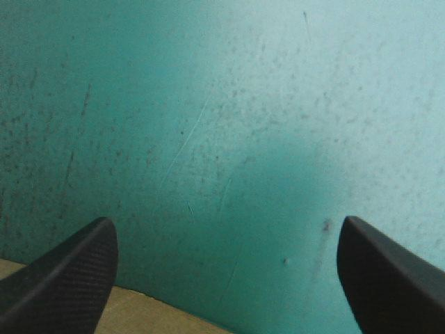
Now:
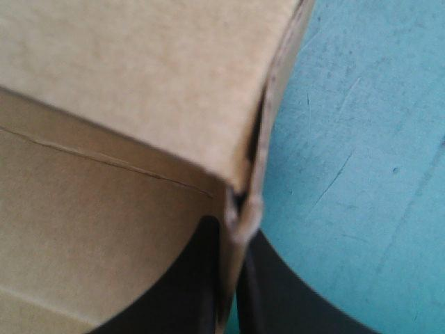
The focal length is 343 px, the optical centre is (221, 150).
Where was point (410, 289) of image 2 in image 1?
out of view
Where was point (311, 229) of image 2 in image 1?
out of view
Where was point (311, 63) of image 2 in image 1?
[178, 186]
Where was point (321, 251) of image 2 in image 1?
out of view
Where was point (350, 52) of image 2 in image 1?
[209, 171]
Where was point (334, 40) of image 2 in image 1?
[192, 162]
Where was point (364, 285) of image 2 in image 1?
out of view
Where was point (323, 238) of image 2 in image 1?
out of view
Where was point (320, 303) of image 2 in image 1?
on the gripper
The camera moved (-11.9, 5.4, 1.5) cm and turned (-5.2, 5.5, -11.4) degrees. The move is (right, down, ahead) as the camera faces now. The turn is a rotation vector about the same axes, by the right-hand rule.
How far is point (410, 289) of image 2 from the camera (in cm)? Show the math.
Same point in image 1: out of view, so can't triangulate
Depth: about 24.1 cm
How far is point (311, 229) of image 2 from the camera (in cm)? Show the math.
Same point in image 1: out of view, so can't triangulate
Depth: about 24.4 cm
